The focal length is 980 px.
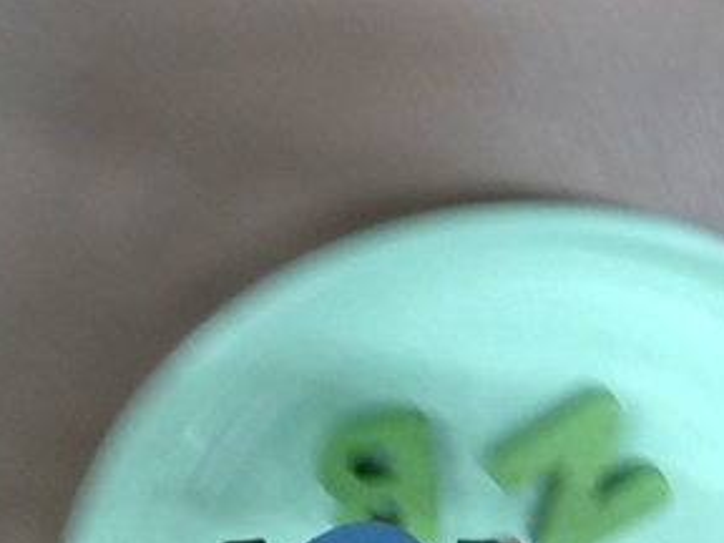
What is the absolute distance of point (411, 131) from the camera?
208 millimetres

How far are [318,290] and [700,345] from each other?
0.262ft

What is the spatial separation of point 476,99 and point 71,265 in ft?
0.313

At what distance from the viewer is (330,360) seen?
20.4 centimetres

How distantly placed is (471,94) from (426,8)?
0.020 metres

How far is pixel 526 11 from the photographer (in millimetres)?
202

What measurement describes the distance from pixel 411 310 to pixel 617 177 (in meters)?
0.053

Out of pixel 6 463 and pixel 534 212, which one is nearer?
pixel 534 212

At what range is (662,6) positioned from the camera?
200mm

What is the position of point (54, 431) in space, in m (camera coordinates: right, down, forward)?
(-0.069, 0.036, 0.224)

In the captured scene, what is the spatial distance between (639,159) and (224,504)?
0.380 ft

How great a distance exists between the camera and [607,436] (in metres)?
0.208

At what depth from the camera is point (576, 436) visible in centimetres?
20.8

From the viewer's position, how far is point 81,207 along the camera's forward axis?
0.215 m

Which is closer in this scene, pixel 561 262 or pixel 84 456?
pixel 561 262

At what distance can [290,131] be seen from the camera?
0.687ft

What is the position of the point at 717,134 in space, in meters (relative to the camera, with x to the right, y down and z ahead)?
(0.076, -0.029, 0.203)

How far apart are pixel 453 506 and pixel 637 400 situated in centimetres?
4.6

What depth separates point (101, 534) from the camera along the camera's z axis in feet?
0.666

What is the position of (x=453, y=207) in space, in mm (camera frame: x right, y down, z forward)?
(20, -14, 210)

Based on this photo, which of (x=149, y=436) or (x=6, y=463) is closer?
(x=149, y=436)
